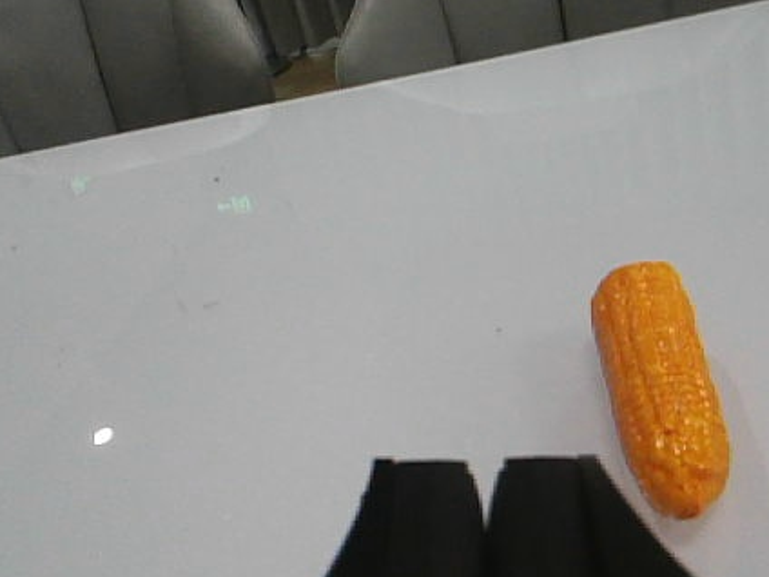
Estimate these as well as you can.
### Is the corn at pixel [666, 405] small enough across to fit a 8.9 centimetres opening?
Yes

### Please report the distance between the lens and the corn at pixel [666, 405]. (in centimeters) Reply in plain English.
The estimated depth of the corn at pixel [666, 405] from the camera is 32.1 centimetres.

